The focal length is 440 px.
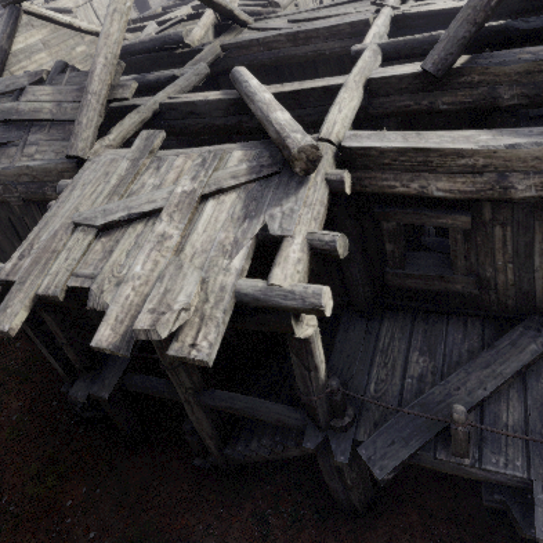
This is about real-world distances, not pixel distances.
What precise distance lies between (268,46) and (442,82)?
244 inches

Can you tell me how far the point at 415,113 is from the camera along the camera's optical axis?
7765mm

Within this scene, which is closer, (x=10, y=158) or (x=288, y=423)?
(x=288, y=423)

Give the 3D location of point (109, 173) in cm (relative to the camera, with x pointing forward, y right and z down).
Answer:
(734, -275, -170)

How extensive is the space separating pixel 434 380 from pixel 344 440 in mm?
1556

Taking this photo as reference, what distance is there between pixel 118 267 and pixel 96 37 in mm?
11684

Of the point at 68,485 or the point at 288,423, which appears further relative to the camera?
the point at 68,485

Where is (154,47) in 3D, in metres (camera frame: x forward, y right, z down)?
(13.08, -3.69, -7.06)

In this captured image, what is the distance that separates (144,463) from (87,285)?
5.40m

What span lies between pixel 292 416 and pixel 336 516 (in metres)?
2.57

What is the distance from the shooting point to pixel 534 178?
5312mm

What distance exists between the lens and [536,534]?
17.0 ft

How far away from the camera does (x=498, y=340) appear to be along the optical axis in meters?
6.67

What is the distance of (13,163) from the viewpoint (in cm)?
893

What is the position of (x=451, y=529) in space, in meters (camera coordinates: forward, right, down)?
(7.64, 2.86, 4.04)

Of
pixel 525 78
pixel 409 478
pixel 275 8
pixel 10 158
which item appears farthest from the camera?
pixel 275 8

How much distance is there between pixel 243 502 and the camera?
872 centimetres

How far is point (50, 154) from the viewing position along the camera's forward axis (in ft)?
28.0

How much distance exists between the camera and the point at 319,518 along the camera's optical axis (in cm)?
822

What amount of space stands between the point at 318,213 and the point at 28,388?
33.6ft

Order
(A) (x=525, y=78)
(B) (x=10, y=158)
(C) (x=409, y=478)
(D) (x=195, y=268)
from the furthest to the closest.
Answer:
(B) (x=10, y=158), (C) (x=409, y=478), (A) (x=525, y=78), (D) (x=195, y=268)

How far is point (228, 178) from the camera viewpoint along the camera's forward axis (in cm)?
619

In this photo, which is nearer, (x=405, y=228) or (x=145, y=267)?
(x=145, y=267)
